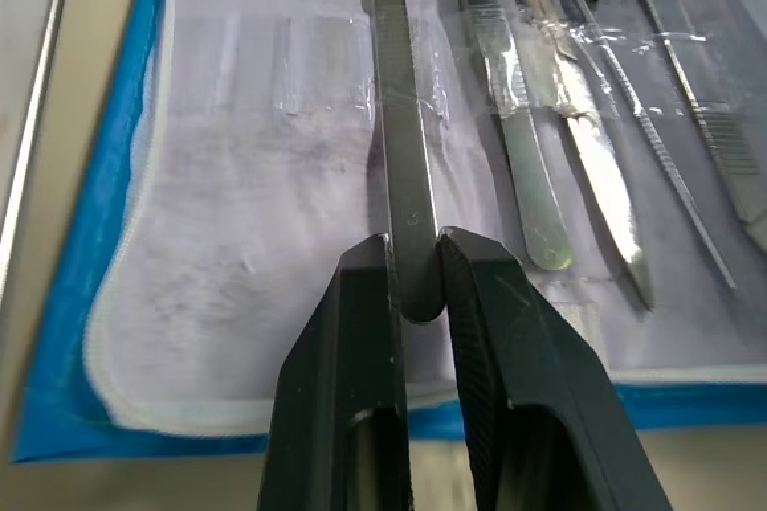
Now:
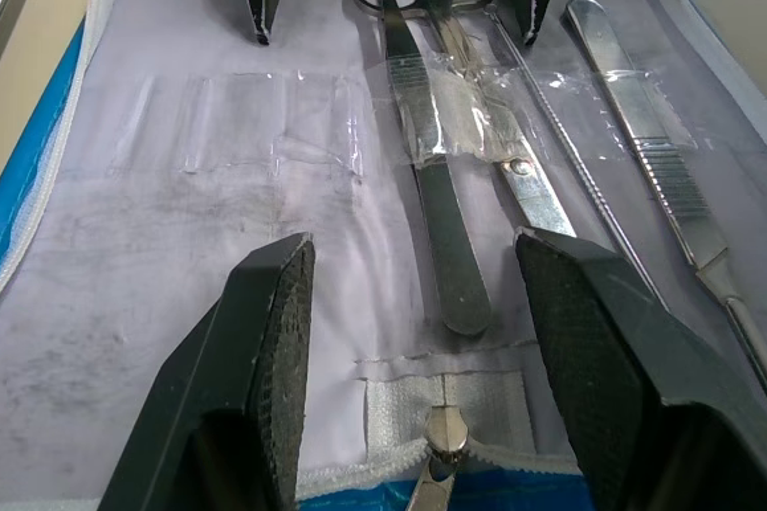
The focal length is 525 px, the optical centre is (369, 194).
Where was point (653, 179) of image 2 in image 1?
[710, 140]
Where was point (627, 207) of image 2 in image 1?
[686, 164]
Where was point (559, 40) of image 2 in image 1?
out of view
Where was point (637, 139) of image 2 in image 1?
[696, 101]
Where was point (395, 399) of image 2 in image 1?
hidden
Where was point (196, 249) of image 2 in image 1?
[303, 187]
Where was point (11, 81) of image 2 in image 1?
[86, 8]
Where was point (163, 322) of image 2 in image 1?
[284, 252]
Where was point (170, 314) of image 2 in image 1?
[289, 245]
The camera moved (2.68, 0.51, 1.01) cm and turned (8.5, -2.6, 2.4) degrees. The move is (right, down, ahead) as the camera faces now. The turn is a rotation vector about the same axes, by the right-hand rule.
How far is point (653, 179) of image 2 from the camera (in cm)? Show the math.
Same point in image 1: (710, 140)
Lens distortion: small
Corrected for the turn = (710, 140) rotated by (-8.5, 2.6, -2.4) degrees = (742, 203)
Shift in x = 742 − 653 = 89 px
Pixels from centre = 742 − 369 = 373 px
Depth = (focal length × move right − pixels from centre × move ahead) ÷ shift = (525 × 2.68 − 373 × 1.01) ÷ 89 = (1407 − 376.73) ÷ 89 = 1030.27 ÷ 89 = 11.6 cm
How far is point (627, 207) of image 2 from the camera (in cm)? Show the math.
Same point in image 1: (686, 164)
Lens distortion: small
Corrected for the turn = (686, 164) rotated by (-8.5, 2.6, -2.4) degrees = (720, 228)
Shift in x = 720 − 627 = 93 px
Pixels from centre = 720 − 369 = 351 px
Depth = (focal length × move right − pixels from centre × move ahead) ÷ shift = (525 × 2.68 − 351 × 1.01) ÷ 93 = (1407 − 354.51) ÷ 93 = 1052.49 ÷ 93 = 11.3 cm
